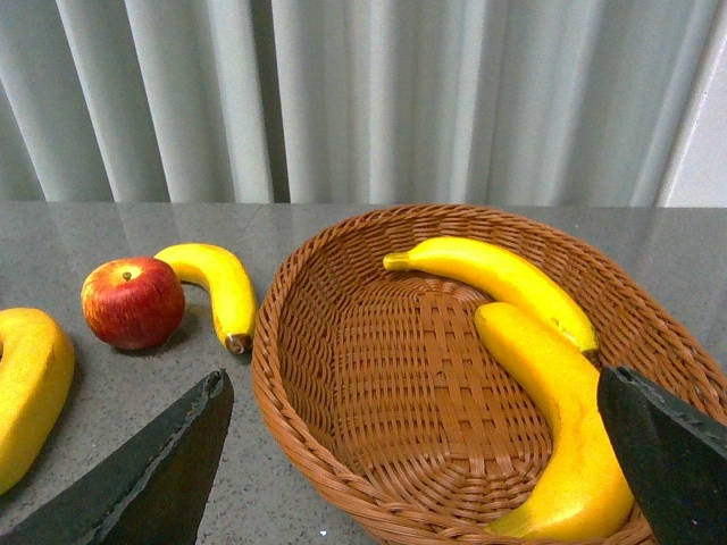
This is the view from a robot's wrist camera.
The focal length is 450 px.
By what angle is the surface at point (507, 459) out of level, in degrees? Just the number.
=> 2
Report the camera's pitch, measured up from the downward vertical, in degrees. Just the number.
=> 61
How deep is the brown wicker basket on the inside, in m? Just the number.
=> 0.057
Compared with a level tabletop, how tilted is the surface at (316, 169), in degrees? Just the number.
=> 88
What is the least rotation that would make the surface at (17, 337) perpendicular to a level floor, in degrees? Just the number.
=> 80
